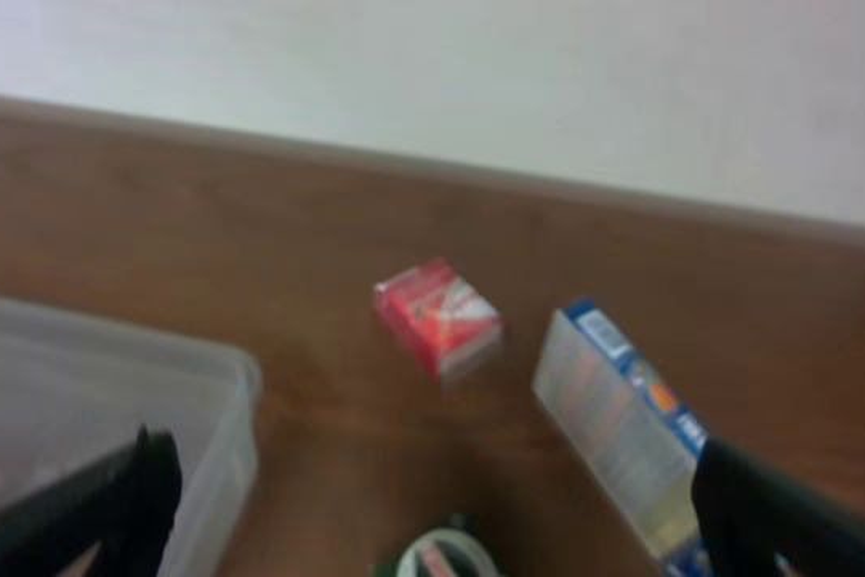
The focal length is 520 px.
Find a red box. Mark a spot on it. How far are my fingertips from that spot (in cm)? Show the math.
Where the fingertips would meet: at (434, 477), depth ≈ 9.5 cm
Red box: at (446, 322), depth ≈ 39.4 cm
Forward = object depth − fingertip depth = 39.4 − 9.5 = 29.9 cm
Right of the fingertips ≈ 0.8 cm
Down from the fingertips ≈ -0.7 cm
Straight-line distance = √(forward² + right² + down²) = √(29.9² + 0.8² + (-0.7)²) = 29.9 cm
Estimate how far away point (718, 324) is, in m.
0.469
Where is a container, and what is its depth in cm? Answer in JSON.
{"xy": [50, 379], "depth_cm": 36.1}
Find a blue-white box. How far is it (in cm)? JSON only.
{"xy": [630, 427], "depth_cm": 30.3}
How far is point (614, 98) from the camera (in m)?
0.512
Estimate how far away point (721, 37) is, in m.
0.461
